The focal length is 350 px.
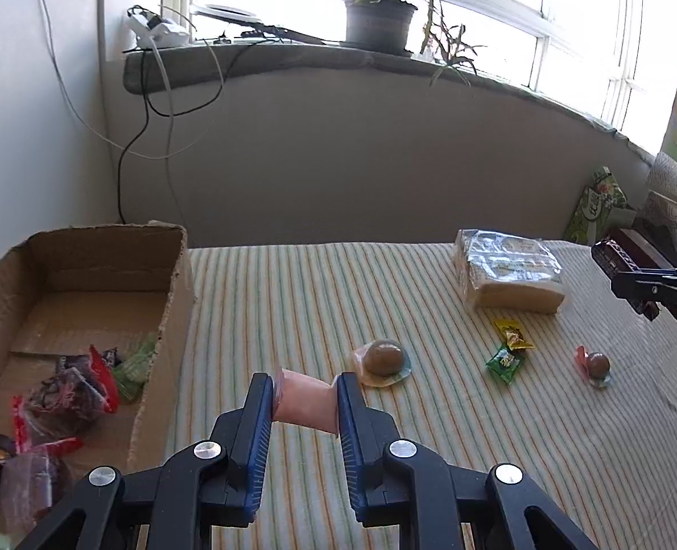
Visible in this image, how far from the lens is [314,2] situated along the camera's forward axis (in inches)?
40.34

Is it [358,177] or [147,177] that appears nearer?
[147,177]

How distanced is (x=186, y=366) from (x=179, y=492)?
177 millimetres

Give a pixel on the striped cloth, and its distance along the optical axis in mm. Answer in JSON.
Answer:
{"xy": [289, 314], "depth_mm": 270}

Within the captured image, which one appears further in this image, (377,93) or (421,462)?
(377,93)

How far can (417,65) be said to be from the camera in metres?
0.559

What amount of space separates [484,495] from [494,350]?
0.744 ft

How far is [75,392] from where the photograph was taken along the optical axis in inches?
5.75

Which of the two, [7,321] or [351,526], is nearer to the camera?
[351,526]

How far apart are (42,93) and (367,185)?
0.584m

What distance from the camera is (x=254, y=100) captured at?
1.748 feet

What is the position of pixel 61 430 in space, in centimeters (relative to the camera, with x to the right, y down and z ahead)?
(-15.3, 8.6, 13.5)

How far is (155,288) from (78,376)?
0.119m

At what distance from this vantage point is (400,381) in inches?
9.13

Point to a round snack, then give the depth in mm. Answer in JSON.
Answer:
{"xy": [383, 362], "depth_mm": 231}

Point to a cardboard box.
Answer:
(166, 365)

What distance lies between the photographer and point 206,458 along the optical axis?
68 mm

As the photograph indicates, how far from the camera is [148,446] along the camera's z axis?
125mm

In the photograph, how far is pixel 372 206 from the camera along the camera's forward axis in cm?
70.5

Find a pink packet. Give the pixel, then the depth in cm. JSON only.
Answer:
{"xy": [304, 408], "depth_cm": 11.3}

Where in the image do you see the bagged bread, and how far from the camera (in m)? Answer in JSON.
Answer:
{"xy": [511, 271], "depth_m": 0.298}

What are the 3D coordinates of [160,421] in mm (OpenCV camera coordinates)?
(-92, 77, 154)
